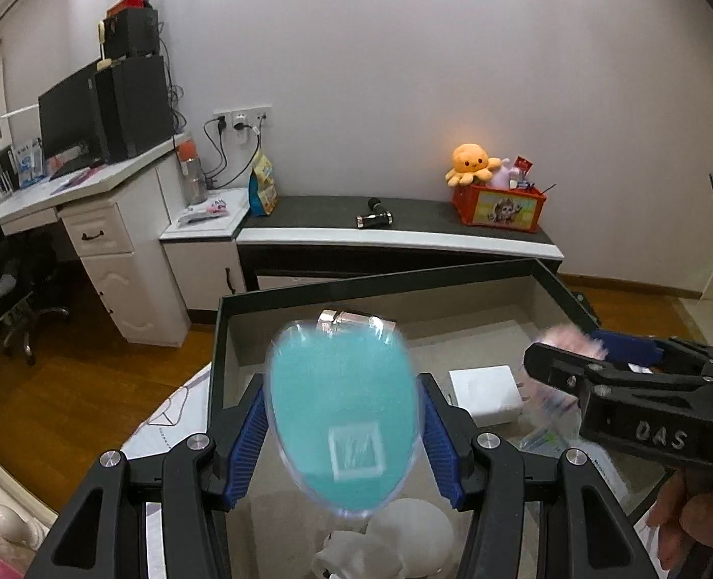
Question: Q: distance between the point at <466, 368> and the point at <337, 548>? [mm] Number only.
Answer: 171

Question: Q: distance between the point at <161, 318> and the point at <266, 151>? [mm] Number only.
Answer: 769

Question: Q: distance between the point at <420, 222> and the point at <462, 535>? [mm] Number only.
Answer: 1033

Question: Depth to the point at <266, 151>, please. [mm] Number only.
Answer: 1136

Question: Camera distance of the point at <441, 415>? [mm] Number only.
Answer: 88

